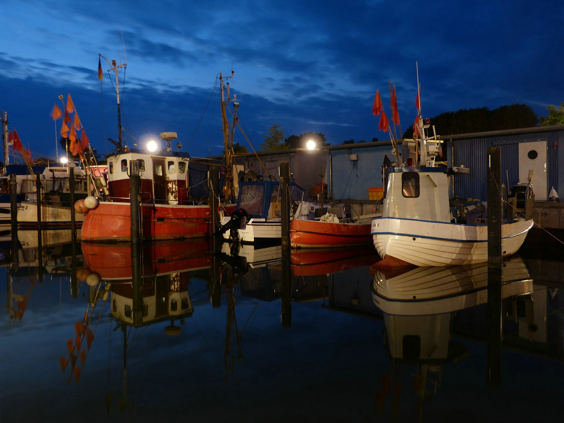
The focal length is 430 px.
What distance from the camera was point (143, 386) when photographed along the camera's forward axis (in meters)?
4.85

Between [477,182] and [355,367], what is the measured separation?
54.7 ft

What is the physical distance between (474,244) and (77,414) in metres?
9.73

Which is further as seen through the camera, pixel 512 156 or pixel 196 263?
pixel 512 156

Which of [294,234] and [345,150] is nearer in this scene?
[294,234]

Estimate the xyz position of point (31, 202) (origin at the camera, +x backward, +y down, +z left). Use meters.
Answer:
(-25.48, -0.55, 14.92)

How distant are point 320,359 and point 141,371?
2251 mm

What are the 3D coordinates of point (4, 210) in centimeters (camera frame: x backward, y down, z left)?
(-2516, -6, 1629)

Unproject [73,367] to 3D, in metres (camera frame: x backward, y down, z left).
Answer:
(-5.43, 1.98, 2.65)

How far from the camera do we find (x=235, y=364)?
5465mm

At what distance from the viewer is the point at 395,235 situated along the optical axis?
10.6 metres

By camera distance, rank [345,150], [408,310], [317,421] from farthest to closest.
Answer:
[345,150]
[408,310]
[317,421]

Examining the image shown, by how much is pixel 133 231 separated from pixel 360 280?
863 cm

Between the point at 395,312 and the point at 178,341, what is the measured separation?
3.72 meters

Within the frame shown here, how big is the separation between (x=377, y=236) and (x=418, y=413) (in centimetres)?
708

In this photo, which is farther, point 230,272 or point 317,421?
point 230,272

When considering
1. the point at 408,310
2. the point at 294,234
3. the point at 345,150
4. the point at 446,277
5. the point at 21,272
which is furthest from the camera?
the point at 345,150

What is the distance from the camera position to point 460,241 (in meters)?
10.7

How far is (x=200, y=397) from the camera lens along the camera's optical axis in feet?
14.9

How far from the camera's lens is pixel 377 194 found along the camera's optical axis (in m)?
21.2

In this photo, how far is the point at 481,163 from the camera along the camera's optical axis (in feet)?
64.3

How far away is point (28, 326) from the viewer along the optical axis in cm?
719

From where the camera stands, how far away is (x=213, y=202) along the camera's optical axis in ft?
54.0
